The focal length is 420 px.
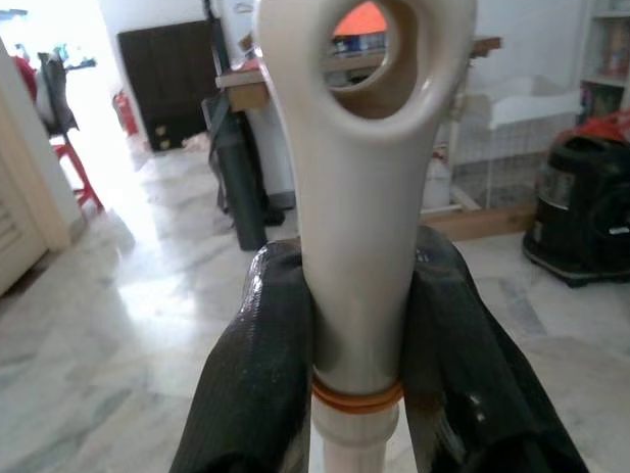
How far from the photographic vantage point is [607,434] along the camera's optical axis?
0.850 m

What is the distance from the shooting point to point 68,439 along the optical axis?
100.9 cm

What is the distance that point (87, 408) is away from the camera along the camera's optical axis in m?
1.089

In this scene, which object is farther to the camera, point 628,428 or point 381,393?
point 628,428

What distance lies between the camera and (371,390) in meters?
0.084

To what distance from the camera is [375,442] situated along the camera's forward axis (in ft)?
0.365

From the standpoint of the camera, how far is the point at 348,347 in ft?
0.257

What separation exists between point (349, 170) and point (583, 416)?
3.520 ft

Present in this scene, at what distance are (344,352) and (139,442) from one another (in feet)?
3.577

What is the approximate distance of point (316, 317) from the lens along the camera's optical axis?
3.10 inches

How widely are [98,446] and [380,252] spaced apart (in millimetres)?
1159

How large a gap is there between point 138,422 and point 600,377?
110.2cm

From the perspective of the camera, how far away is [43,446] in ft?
3.292

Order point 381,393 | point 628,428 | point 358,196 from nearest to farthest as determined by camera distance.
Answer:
1. point 358,196
2. point 381,393
3. point 628,428

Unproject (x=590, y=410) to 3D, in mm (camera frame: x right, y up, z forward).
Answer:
(594, -374, 889)

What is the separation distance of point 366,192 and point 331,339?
0.031m

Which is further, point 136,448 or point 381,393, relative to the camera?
point 136,448

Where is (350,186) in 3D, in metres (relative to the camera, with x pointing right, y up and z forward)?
(0.005, 0.008, 0.063)

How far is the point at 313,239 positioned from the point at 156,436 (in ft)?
3.592

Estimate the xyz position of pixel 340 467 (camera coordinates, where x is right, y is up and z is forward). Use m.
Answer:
(0.007, -0.061, 0.110)

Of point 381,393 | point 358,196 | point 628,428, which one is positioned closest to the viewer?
point 358,196

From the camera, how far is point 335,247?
0.227 ft

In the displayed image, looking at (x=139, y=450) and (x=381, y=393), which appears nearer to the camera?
(x=381, y=393)
